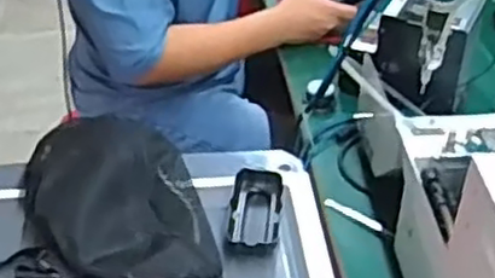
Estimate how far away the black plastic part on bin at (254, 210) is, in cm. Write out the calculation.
Opposite edges: (261, 169), (249, 253)
Physical span ≈ 9.0 cm
Span in pixels = √((261 − 249)² + (253 − 169)²) = 85 px
Focal length ≈ 810 px
Depth = focal length × physical span / span in pixels = 810 × 9.0 / 85 = 85.8 cm
